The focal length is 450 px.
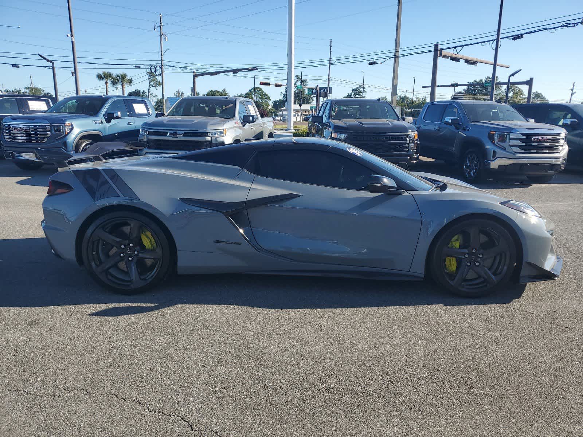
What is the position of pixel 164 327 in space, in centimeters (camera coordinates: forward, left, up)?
(337, 96, -82)

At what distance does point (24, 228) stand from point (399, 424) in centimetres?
572

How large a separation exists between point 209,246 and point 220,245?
94 mm

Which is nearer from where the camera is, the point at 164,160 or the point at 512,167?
the point at 164,160

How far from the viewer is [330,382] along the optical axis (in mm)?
2688

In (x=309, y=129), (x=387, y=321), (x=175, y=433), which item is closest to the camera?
(x=175, y=433)

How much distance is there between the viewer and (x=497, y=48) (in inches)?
1027

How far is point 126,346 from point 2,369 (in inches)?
28.8

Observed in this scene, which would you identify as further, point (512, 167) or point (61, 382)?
point (512, 167)

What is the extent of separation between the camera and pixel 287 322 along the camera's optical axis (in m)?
3.47

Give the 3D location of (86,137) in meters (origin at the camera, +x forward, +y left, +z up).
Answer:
(11.23, 5.15, 2.04)

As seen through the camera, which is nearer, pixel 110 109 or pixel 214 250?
pixel 214 250

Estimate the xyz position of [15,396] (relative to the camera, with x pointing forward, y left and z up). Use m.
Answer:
(2.52, 1.55, -1.00)

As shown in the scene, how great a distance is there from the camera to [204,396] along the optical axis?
8.34 feet

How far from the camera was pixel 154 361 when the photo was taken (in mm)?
2891

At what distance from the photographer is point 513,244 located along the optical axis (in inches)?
152

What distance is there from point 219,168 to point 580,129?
38.9 ft

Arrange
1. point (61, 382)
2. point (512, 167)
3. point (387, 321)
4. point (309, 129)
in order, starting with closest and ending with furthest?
point (61, 382)
point (387, 321)
point (512, 167)
point (309, 129)

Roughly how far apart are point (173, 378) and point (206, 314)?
3.02 feet

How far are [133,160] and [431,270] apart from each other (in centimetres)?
304

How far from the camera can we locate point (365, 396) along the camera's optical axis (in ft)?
8.38

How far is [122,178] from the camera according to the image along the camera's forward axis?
3953mm

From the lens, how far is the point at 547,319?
140 inches
